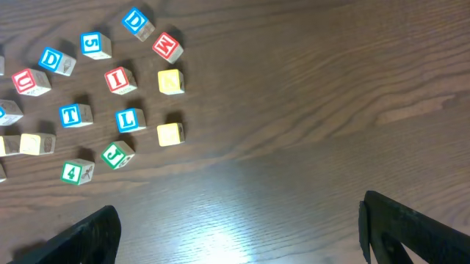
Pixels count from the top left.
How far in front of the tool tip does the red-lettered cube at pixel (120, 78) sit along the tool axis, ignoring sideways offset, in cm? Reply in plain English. Projected onto the approach axis, the distance from the fingertips to the red-lettered cube at pixel (120, 78) comes to 27.5 cm.
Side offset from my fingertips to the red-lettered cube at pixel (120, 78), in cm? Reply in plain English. The sideways correction needed to align the end effector with the red-lettered cube at pixel (120, 78) is 16.7 cm to the left.
